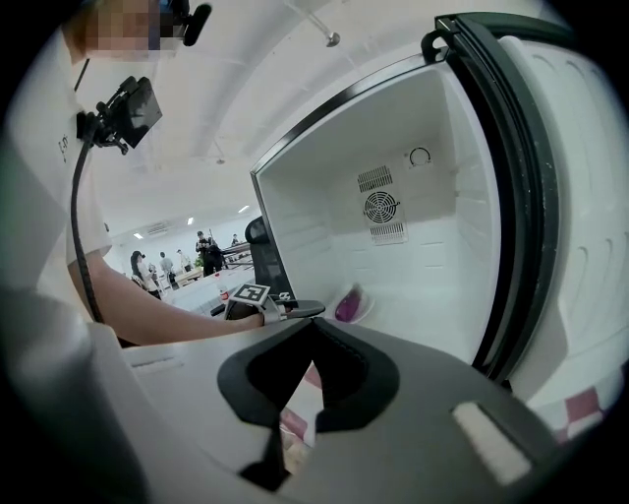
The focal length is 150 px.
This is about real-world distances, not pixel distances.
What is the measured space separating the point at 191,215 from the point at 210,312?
418.5 centimetres

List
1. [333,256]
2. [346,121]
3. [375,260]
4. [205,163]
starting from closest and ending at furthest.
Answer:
[346,121] < [375,260] < [333,256] < [205,163]

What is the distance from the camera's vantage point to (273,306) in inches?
10.79

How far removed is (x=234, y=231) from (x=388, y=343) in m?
5.389

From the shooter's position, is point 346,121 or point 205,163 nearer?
point 346,121

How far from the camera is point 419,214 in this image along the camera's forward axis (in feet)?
1.048

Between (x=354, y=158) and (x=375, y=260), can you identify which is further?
(x=375, y=260)

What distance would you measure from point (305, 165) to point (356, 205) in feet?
0.613

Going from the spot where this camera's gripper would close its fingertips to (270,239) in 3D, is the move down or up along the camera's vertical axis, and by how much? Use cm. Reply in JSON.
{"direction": "up", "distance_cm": 7.9}

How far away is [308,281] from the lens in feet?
1.373

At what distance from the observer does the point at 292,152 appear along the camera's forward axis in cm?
25.5

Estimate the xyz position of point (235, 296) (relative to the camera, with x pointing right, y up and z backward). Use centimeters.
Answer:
(-15.9, -9.5, -27.4)

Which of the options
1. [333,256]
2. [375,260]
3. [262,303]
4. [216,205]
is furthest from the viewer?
[216,205]

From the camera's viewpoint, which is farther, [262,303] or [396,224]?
[396,224]

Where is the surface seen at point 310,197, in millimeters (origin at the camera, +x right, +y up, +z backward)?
(-12, 161, -441)

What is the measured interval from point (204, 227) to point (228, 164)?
2087mm

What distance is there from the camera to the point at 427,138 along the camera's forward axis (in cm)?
23.5

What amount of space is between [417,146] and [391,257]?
299mm

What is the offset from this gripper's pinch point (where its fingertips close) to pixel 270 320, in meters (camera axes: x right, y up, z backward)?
(-0.074, -0.080, -0.152)

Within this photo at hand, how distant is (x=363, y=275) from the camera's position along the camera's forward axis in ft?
1.575

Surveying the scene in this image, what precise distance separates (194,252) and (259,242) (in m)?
4.461

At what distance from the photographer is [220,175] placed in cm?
359.1

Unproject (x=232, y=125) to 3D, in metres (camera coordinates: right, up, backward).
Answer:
(-1.813, 2.770, -2.482)

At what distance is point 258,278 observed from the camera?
3.797 ft

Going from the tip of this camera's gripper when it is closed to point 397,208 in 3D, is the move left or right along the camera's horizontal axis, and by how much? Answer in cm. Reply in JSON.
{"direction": "right", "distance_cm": 22.5}

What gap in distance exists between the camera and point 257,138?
321.9 centimetres

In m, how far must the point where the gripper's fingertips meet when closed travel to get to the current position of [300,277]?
0.296
